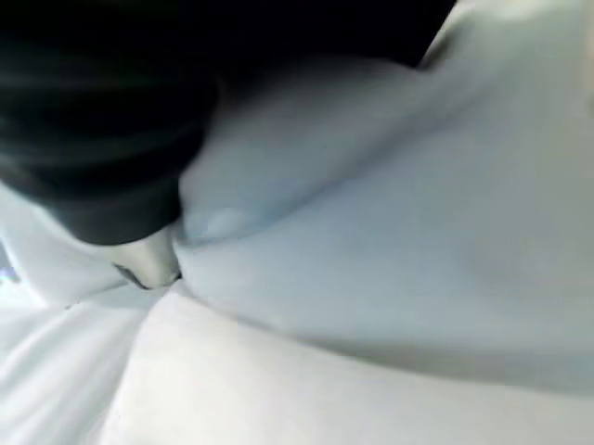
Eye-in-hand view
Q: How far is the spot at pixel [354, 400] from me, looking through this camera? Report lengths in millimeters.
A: 103 mm
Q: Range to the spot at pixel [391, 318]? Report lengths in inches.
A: 3.1 in
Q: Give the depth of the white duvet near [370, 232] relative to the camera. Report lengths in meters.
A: 0.086 m
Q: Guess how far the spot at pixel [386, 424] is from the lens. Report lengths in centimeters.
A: 9.6 cm
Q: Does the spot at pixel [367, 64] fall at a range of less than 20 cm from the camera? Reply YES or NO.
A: YES
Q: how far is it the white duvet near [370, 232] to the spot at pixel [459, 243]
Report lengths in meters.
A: 0.029 m
